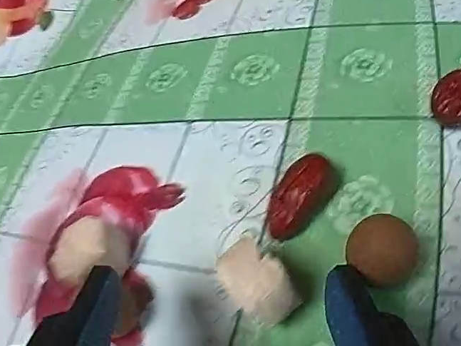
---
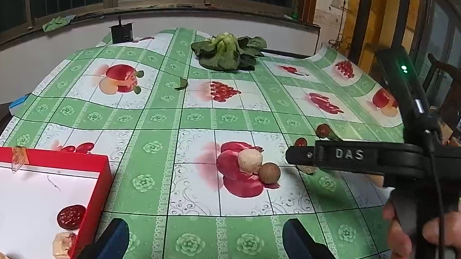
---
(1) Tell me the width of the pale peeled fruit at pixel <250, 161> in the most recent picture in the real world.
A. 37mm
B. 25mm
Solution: B
